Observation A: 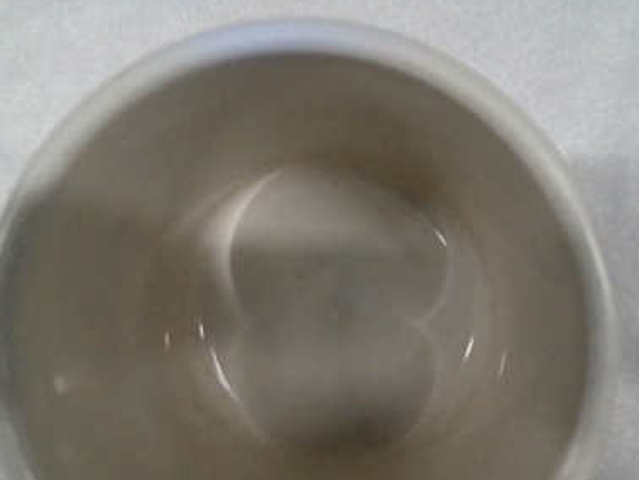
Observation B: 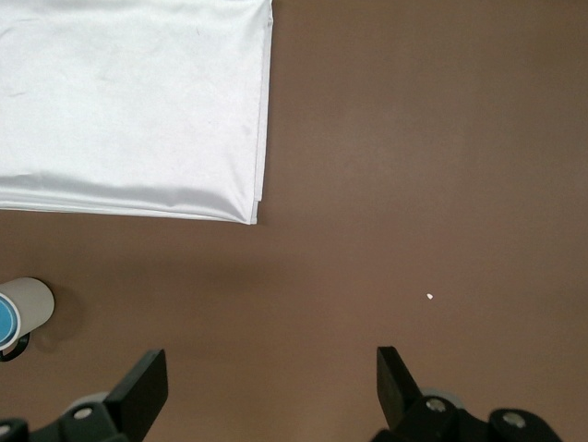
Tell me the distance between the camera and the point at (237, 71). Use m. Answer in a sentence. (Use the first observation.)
The camera is 0.105 meters from the point at (237, 71).

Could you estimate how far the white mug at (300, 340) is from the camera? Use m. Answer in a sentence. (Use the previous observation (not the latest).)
The depth is 0.172 meters.

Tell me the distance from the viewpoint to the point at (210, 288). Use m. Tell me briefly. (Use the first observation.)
Roughly 0.171 meters from the viewpoint.

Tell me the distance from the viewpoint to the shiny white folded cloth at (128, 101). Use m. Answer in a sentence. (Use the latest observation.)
It's 0.568 meters away.

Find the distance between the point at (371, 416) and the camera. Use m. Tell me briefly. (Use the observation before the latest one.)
0.171 meters, roughly.

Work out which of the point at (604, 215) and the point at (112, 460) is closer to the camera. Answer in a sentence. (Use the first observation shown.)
That's the point at (112, 460).

